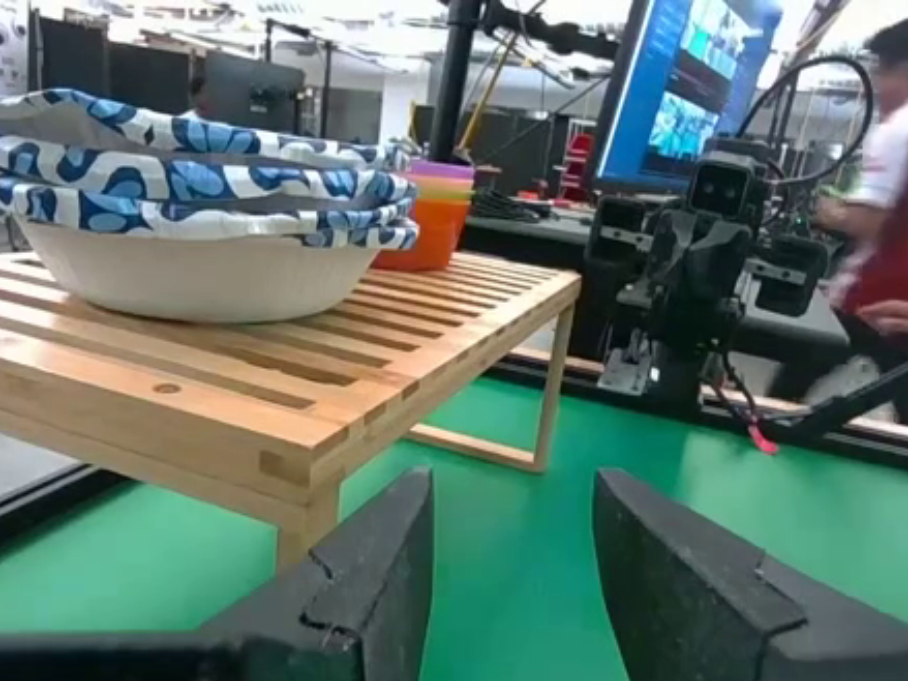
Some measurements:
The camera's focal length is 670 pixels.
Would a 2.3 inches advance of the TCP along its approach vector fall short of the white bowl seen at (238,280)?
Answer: yes
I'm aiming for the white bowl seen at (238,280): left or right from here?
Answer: left
